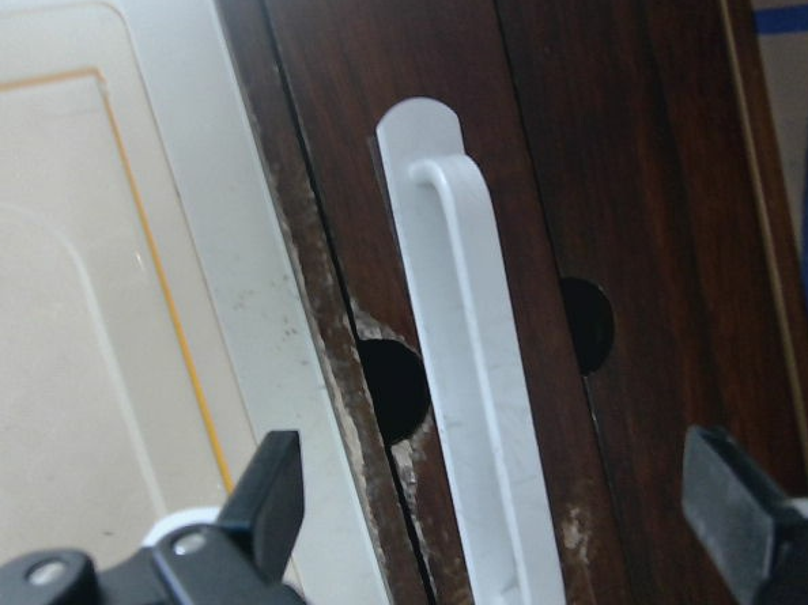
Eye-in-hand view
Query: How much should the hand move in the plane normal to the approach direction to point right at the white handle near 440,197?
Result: 1.4 cm left, 5.4 cm up
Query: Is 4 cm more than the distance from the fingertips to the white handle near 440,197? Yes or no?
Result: no
